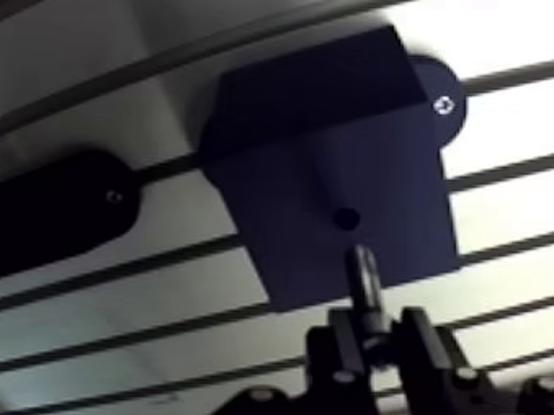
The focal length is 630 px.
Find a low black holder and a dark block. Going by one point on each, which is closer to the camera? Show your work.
Low black holder: at (49, 211), depth ≈ 28.2 cm
Dark block: at (304, 136), depth ≈ 19.5 cm
Compare the depths: 19.5 < 28.2
Closer to the camera: dark block
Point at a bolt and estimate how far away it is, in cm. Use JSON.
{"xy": [365, 290], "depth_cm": 19.1}
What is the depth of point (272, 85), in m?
0.23
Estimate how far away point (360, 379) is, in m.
0.14
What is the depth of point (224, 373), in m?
0.39
